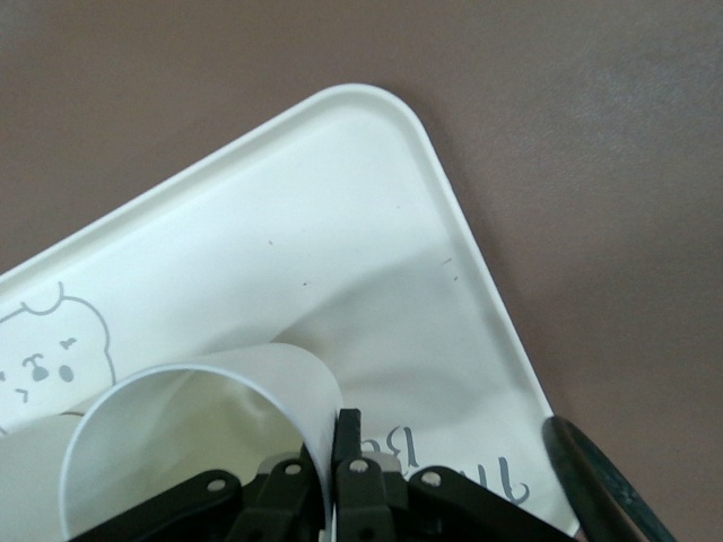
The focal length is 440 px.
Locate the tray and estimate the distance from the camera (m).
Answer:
[373,248], 0.194 m

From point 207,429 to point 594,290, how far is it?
173 mm

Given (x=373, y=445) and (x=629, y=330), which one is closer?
(x=629, y=330)

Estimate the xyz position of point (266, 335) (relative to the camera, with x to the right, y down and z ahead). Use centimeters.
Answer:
(-4.7, 3.0, 20.9)

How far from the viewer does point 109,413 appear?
0.133 metres

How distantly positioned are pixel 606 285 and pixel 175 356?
203 millimetres

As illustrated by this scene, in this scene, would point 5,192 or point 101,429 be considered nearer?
point 101,429

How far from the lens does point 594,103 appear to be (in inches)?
6.85

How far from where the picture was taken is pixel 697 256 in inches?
6.92

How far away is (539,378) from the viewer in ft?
0.637

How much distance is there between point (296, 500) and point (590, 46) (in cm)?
19.1

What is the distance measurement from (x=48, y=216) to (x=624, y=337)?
0.282 m

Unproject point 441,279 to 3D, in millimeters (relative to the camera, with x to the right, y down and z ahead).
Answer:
(34, 3, 192)

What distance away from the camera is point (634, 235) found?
0.179 m

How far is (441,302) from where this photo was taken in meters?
0.193

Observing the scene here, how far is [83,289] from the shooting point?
22.0 centimetres

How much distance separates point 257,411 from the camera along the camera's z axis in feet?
0.652
